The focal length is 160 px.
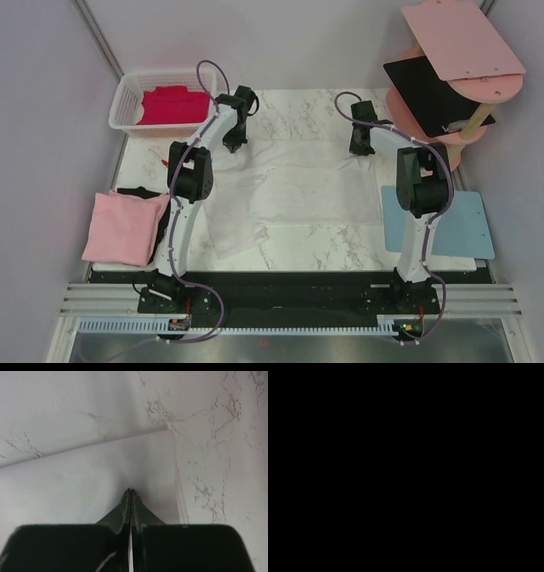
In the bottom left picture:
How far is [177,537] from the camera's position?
3.2 cm

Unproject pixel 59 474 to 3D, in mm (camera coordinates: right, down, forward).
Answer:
(-66, 2, 146)

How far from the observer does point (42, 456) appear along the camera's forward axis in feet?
0.464

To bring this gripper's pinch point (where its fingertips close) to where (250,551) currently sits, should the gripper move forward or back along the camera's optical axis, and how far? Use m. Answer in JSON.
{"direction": "forward", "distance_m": 0.027}

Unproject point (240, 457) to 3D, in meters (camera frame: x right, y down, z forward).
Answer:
(0.099, -0.013, 0.150)

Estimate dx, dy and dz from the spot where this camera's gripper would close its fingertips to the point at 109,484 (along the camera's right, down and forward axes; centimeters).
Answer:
(-2.0, -0.9, 0.0)

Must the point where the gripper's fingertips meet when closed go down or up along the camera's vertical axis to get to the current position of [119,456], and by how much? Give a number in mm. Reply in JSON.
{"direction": "up", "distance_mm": 34}

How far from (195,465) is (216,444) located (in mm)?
26

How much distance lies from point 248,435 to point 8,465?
0.703ft

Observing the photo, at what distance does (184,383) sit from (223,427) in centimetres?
5.2

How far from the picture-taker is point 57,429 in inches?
5.38

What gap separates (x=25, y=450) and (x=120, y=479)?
8.6 centimetres

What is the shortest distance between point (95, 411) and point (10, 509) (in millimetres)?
120

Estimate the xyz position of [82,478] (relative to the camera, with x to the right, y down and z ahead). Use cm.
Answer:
(-4.6, 0.6, 14.8)

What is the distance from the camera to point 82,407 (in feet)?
0.438

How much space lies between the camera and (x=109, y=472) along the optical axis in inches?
5.75

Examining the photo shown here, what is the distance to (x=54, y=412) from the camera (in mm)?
134

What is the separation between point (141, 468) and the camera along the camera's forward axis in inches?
5.73

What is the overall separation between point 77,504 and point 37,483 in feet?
0.132

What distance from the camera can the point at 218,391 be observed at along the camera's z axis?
0.444 ft

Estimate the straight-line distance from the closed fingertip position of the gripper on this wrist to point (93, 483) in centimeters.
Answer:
3.5

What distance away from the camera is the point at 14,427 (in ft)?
0.442

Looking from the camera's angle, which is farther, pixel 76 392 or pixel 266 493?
pixel 266 493

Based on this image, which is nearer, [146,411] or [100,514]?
[146,411]
